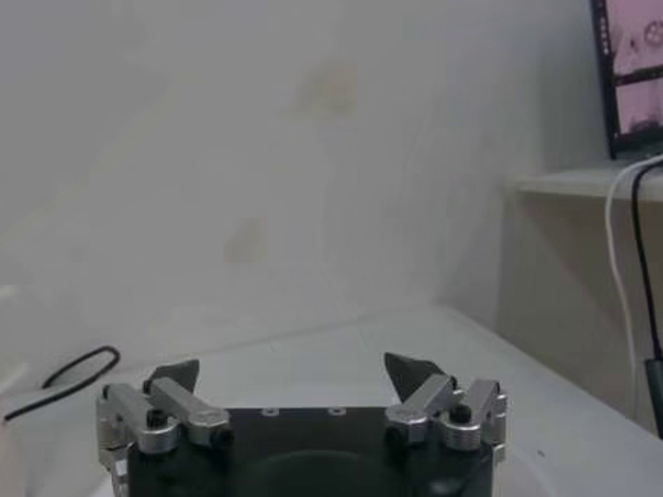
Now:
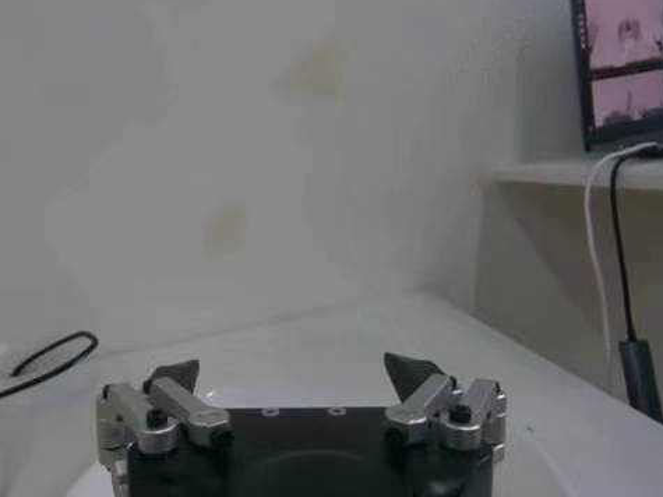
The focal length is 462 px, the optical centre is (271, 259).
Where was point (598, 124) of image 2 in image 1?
[623, 131]
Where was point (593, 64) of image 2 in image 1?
[618, 70]
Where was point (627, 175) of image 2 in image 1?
[649, 186]
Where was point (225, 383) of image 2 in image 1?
[240, 398]
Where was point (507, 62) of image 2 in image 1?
[526, 70]
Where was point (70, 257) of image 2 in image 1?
[94, 274]
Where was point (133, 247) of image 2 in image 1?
[154, 264]
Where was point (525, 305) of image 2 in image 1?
[552, 317]
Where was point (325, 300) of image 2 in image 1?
[344, 314]
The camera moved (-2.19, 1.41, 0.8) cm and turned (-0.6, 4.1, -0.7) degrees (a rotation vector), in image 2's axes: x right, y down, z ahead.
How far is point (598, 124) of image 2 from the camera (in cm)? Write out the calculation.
In image 1: (623, 131)
Lens distortion: small
Corrected for the turn = (623, 131) rotated by (0.6, -4.1, 0.7) degrees = (576, 136)
Disparity in x = 576 - 598 = -22 px
Pixels from centre = 576 - 271 = 305 px
Depth = (focal length * move right - pixels from centre * move ahead) / disparity = (462 * (-2.19) - 305 * 0.8) / (-22) = (-1011.78 - 244) / (-22) = -1255.78 / (-22) = 57.1 cm
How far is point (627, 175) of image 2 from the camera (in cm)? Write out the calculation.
In image 1: (649, 186)
Lens distortion: small
Corrected for the turn = (649, 186) rotated by (0.6, -4.1, 0.7) degrees = (598, 189)
Disparity in x = 598 - 627 = -29 px
Pixels from centre = 598 - 271 = 327 px
Depth = (focal length * move right - pixels from centre * move ahead) / disparity = (462 * (-2.19) - 327 * 0.8) / (-29) = (-1011.78 - 261.6) / (-29) = -1273.38 / (-29) = 43.9 cm
